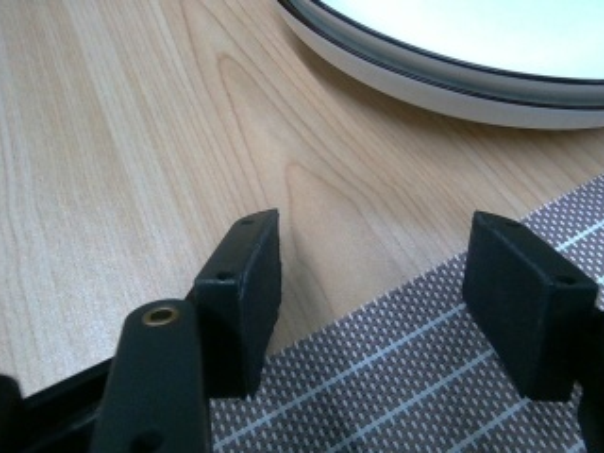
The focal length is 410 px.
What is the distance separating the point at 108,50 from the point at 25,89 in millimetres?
32

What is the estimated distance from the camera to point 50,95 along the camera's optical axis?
0.498 ft

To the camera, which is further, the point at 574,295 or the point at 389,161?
the point at 389,161

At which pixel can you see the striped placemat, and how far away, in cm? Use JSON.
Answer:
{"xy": [461, 397], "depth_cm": 9.2}

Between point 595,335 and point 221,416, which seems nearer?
point 595,335

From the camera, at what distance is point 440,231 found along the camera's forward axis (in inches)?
4.54

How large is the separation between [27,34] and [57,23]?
0.01 m

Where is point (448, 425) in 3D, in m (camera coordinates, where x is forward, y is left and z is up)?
(0.090, -0.033, -0.045)

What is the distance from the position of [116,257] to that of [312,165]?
6.3cm

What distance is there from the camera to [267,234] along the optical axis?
8.5 centimetres

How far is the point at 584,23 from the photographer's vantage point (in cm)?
14.3

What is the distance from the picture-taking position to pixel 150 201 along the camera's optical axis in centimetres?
12.6

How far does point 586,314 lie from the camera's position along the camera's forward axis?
0.200 ft

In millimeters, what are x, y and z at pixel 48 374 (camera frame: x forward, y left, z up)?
(102, 60, -35)

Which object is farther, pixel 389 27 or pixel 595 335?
pixel 389 27

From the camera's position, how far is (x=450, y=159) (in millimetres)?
128

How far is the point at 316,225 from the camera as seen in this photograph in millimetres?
119

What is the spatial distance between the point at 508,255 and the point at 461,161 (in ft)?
0.20
